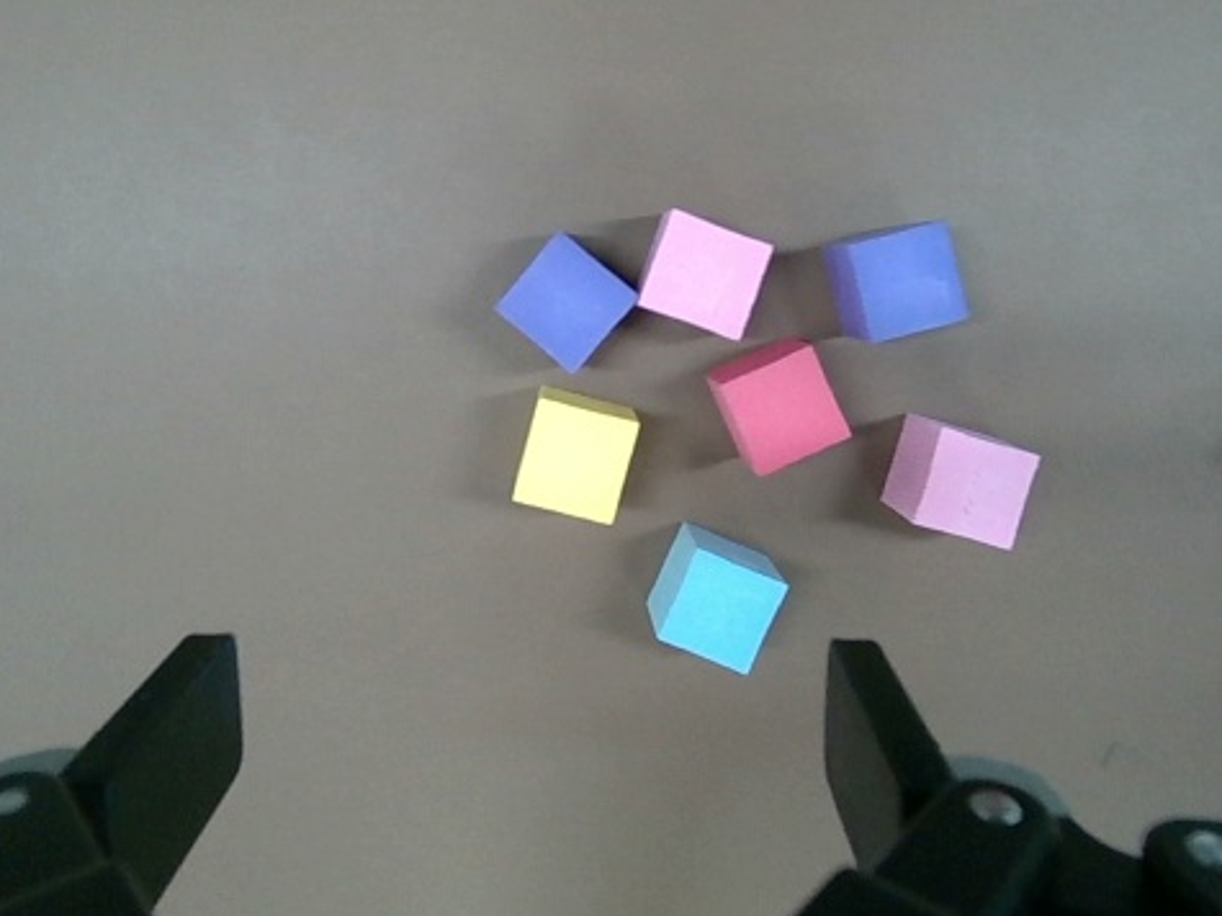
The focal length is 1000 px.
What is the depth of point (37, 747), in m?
0.637
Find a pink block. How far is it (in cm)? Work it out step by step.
Location: (778, 405)
Edge pixels: (730, 426), (826, 384)
Apparent span = sqrt((826 - 730)**2 + (426 - 384)**2) = 105 px
Real span ~ 6.2 cm
Depth = focal length * real span / apparent span = 1000 * 6.2 / 105 = 59.0 cm
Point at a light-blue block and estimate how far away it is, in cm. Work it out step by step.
Location: (716, 598)
Edge pixels: (661, 574), (769, 623)
Apparent span = sqrt((769 - 661)**2 + (623 - 574)**2) = 119 px
Real span ~ 7.1 cm
Depth = focal length * real span / apparent span = 1000 * 7.1 / 119 = 59.7 cm
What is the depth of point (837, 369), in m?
0.645
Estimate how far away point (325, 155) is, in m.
0.624
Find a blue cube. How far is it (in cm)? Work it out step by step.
Location: (899, 284)
Edge pixels: (884, 233), (909, 333)
Apparent span = sqrt((909 - 884)**2 + (333 - 233)**2) = 103 px
Real span ~ 6.0 cm
Depth = focal length * real span / apparent span = 1000 * 6.0 / 103 = 58.3 cm
